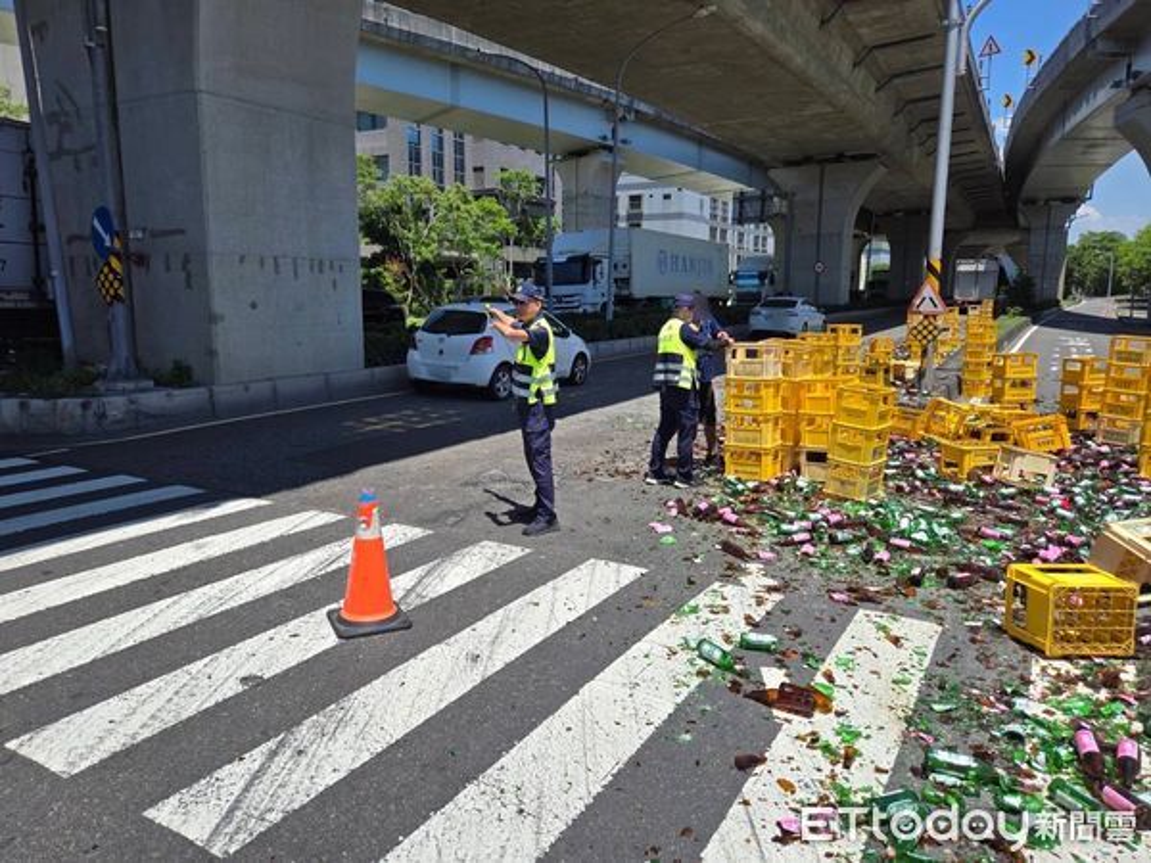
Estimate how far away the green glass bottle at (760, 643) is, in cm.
452.7
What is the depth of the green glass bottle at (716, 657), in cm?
439.1
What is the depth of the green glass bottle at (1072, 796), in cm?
318.8
